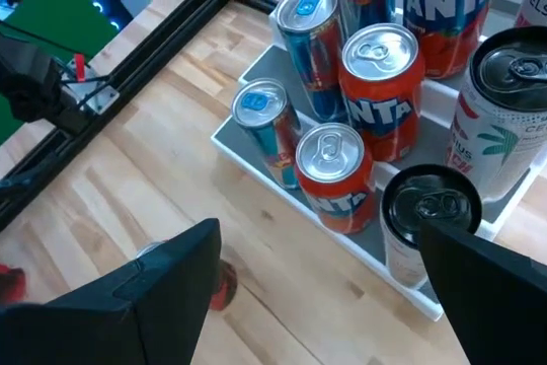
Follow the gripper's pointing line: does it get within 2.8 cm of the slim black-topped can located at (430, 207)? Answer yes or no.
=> No
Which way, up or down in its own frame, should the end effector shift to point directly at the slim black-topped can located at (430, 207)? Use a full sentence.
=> In the tool frame, the vertical direction toward the slim black-topped can located at (430, 207) is down.
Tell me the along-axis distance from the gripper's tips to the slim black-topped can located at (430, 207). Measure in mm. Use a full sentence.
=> The approach depth from the fingertips to the slim black-topped can located at (430, 207) is about 77 mm.
